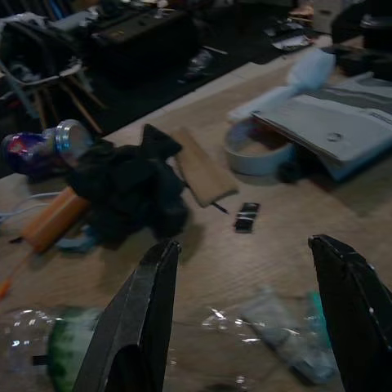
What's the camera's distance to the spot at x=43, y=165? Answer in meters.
0.424
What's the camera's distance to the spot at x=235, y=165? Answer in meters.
0.351
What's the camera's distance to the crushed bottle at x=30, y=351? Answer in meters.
0.237
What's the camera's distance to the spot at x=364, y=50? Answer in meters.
0.427
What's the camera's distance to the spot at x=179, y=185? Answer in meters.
0.305
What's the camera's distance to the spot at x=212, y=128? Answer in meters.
0.428
